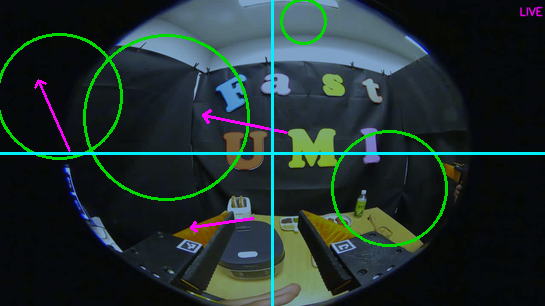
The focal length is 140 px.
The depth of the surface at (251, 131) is 95 cm.
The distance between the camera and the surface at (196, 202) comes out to 89 cm.
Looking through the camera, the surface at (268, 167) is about 93 cm away.
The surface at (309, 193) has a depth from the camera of 89 cm.
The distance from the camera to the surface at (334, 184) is 87 cm.
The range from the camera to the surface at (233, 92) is 95 cm.
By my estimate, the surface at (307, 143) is 92 cm from the camera.
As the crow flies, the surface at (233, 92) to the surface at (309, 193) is 104 cm.
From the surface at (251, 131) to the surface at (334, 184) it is 74 cm.
